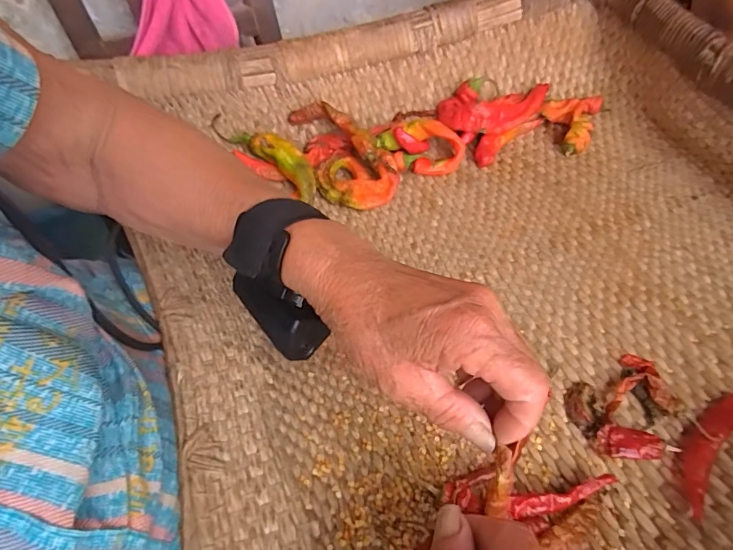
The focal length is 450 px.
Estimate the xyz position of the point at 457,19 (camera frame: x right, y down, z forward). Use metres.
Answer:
(0.103, -0.284, 0.490)

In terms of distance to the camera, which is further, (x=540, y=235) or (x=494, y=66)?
(x=494, y=66)

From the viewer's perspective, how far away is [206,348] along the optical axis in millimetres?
333

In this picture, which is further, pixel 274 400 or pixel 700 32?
pixel 700 32

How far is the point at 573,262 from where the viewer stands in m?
0.39

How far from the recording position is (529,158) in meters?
0.49

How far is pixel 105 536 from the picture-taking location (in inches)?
9.08

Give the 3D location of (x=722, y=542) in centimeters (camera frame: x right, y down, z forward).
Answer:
(20.1, 15.1, 23.2)

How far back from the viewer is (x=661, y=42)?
0.46 metres

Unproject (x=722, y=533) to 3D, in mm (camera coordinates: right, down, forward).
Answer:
(204, 148, 237)

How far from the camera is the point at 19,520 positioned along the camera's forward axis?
8.40 inches

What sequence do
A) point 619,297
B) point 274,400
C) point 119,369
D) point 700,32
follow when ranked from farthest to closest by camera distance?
1. point 700,32
2. point 619,297
3. point 274,400
4. point 119,369

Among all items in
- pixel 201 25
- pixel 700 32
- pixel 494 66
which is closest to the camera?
pixel 700 32

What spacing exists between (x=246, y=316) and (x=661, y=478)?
0.32 metres

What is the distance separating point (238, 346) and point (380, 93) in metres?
0.32

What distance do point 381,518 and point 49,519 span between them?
166 mm

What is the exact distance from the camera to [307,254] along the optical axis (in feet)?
0.75

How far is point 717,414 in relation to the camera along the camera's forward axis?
293 millimetres

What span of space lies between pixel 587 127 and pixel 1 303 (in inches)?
20.15

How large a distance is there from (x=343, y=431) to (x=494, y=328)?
0.16 m

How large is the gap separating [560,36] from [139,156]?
49.8cm

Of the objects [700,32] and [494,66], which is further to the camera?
[494,66]

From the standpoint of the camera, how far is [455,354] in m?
0.19
